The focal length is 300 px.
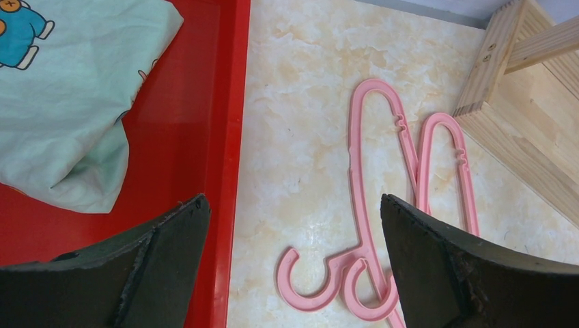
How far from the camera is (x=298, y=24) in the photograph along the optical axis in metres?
0.371

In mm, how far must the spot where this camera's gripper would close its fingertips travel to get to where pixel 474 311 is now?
91

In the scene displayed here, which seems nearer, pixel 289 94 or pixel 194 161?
pixel 194 161

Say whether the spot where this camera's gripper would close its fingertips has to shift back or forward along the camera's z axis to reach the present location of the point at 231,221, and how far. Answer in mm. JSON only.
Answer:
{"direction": "forward", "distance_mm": 93}

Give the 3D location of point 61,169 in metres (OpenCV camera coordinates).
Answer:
(-0.173, 0.004, 0.217)

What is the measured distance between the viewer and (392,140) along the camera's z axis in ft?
1.315

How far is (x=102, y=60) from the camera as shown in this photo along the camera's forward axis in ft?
0.876

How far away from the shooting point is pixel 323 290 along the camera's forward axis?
341 mm

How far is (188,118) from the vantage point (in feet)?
1.015

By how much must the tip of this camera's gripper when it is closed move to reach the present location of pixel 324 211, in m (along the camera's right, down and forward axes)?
(0.036, 0.038, 0.206)

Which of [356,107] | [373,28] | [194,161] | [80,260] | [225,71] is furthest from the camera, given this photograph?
[373,28]

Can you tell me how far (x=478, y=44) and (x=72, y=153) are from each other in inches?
22.49

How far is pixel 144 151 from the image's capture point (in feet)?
0.954

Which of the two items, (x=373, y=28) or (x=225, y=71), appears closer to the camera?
(x=225, y=71)

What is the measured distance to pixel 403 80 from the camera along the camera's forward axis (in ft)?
1.374

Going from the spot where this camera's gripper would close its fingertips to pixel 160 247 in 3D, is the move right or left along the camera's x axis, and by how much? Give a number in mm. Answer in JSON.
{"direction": "left", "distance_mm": 43}

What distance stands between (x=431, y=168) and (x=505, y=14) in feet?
0.955

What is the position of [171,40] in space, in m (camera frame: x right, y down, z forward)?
(-0.127, -0.126, 0.300)

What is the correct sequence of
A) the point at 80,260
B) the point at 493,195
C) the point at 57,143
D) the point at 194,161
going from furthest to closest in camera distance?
the point at 493,195 → the point at 194,161 → the point at 57,143 → the point at 80,260

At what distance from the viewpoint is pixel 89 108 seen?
0.814 ft

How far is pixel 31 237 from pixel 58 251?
0.024 metres

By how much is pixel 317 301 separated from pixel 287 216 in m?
0.103

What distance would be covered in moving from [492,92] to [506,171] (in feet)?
0.483

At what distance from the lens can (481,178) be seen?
1.481 ft

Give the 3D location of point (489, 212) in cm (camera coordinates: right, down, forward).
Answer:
(30.1, 7.5, 45.0)

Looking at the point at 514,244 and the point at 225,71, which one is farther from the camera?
the point at 514,244

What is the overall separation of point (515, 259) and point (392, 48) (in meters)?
0.405
